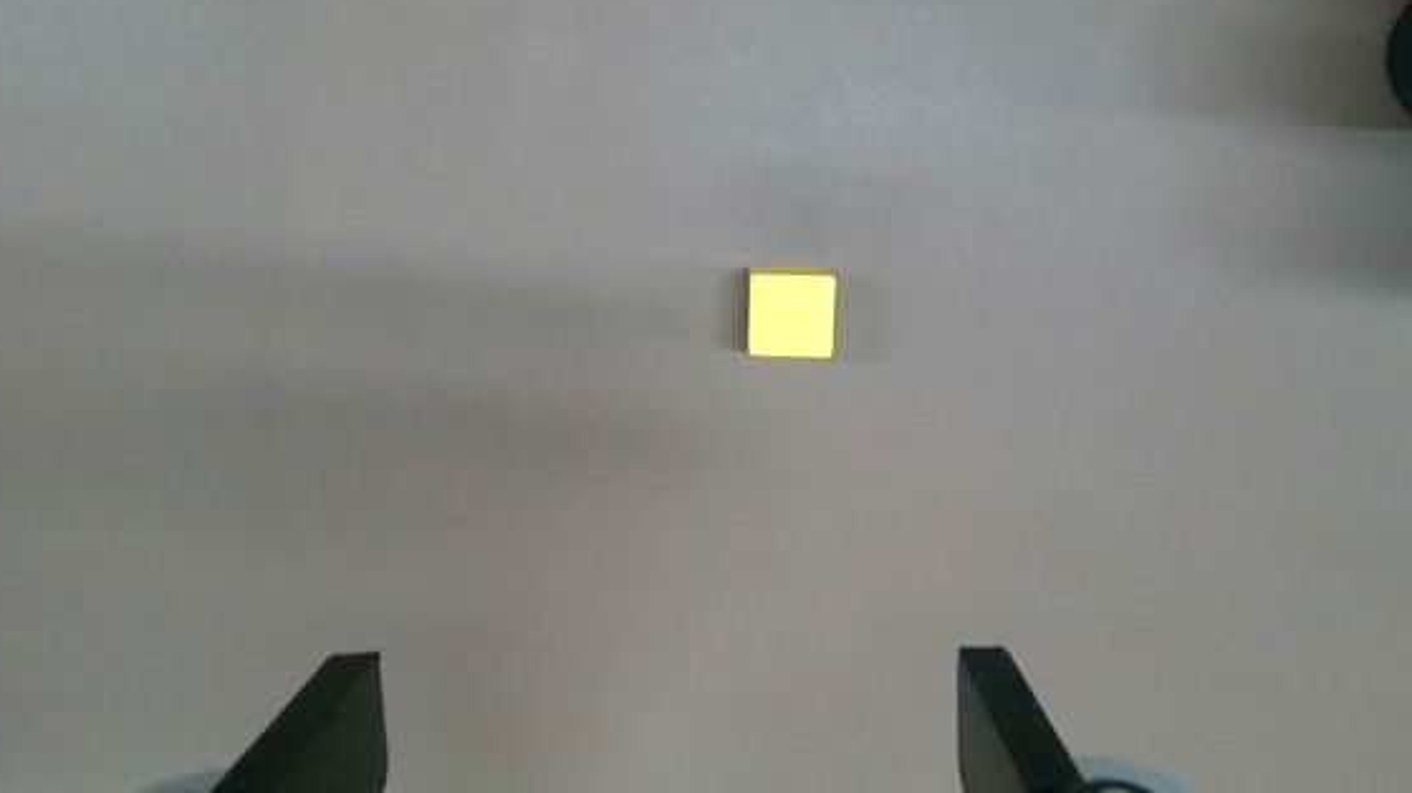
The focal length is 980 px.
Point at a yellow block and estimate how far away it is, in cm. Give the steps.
Location: (789, 296)
Edges: (791, 268), (791, 357)
Apparent span = 357 - 268 = 89 px
True span ≈ 5.3 cm
Depth = focal length * true span / apparent span = 980 * 5.3 / 89 = 58.4 cm
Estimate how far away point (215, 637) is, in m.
0.648
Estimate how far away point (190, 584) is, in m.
0.641
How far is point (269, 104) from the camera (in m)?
0.595
